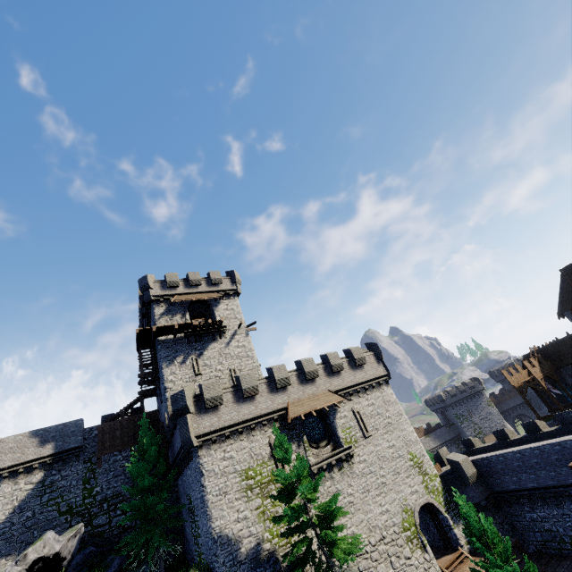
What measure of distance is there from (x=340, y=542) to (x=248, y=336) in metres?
20.5

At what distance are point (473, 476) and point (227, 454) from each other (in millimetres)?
21093

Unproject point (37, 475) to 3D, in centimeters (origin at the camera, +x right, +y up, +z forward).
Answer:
(-2222, -1702, 2562)

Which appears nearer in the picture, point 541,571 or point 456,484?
point 541,571

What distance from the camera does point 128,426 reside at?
30156mm

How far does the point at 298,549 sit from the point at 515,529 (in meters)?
20.6

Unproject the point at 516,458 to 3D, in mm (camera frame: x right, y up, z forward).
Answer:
(18483, -13817, 22969)

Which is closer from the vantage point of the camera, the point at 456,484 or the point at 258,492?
the point at 258,492

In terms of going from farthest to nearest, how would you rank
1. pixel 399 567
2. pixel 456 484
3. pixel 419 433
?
pixel 419 433
pixel 456 484
pixel 399 567

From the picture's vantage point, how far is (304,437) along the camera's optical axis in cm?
2288

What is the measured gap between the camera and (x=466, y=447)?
1207 inches

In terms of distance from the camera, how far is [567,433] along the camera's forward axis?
76.1ft

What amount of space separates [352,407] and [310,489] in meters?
10.1

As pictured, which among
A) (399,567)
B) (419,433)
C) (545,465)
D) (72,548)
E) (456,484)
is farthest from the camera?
(419,433)

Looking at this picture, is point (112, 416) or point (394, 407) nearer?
point (394, 407)

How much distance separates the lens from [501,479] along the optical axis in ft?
78.6

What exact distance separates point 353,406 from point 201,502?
14.4m

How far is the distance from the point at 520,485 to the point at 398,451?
30.3ft

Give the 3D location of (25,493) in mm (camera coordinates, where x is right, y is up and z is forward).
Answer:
(-22489, -17937, 24688)

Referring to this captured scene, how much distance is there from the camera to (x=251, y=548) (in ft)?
58.3

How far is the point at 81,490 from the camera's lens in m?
26.1

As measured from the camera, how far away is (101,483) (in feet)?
88.1

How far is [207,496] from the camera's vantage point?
1861 centimetres
